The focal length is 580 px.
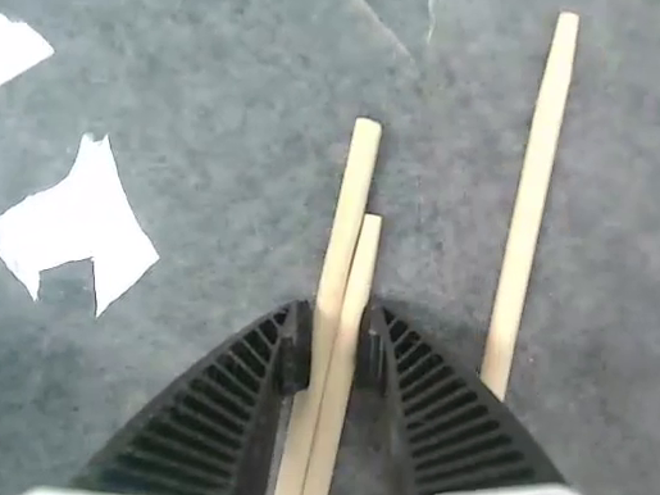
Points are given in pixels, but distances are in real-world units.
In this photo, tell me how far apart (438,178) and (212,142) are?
5.5cm

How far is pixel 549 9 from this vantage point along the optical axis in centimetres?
13.1

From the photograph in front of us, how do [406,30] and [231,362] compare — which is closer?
[231,362]

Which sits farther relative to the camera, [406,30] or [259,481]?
[406,30]

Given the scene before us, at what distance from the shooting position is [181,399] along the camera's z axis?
0.10 metres

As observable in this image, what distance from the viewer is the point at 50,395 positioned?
0.473ft

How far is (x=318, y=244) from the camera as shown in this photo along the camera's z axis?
139mm

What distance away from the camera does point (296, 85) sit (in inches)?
5.38

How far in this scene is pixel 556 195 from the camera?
0.14 meters

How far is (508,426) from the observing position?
9.4 centimetres

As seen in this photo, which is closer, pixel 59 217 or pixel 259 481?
pixel 259 481

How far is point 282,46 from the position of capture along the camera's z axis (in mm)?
136

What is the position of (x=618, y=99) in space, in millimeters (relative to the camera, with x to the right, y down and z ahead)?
(66, -34, 131)

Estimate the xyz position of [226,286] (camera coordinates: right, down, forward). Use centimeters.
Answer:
(-2.5, 0.9, 14.1)

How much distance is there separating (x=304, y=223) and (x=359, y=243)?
14 mm

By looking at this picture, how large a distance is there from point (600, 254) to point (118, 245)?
11.4 centimetres

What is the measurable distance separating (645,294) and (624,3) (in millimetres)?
67

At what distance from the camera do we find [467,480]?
0.280ft

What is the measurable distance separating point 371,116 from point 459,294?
1.86 inches

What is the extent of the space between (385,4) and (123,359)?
0.343 ft

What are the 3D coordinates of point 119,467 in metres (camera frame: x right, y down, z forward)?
(-0.030, 0.032, 0.087)
